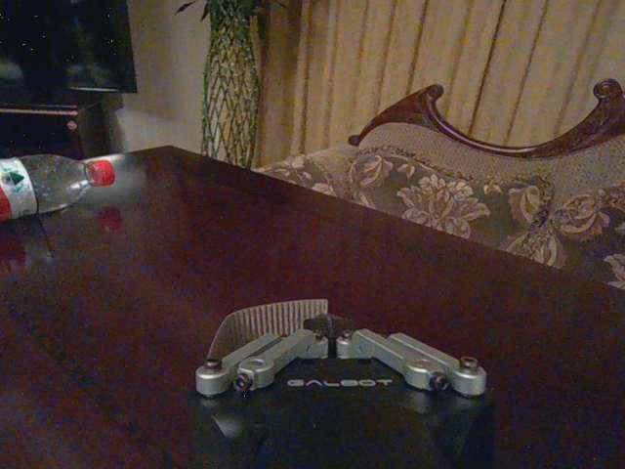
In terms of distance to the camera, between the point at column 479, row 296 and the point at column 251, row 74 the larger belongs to the point at column 251, row 74.
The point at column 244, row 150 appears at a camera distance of 2158 millimeters.
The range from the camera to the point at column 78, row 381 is 229 millimeters.
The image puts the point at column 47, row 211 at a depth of 423 millimeters.
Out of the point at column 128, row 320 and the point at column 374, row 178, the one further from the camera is the point at column 374, row 178.
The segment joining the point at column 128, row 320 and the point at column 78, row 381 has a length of 58 millimeters.
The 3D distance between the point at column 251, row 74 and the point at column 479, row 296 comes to 1893 millimeters.
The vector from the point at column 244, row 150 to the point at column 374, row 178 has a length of 978 millimeters.
